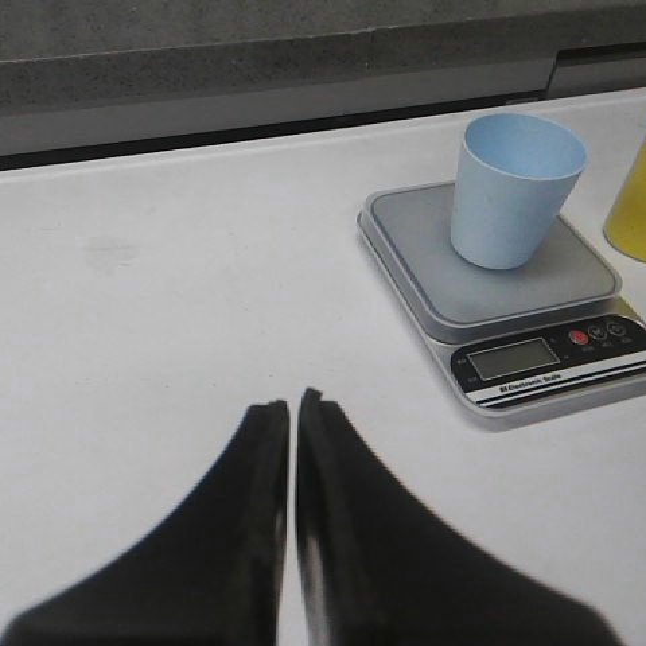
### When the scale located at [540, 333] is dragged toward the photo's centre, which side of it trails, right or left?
Right

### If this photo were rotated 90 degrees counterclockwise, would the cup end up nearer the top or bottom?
Top

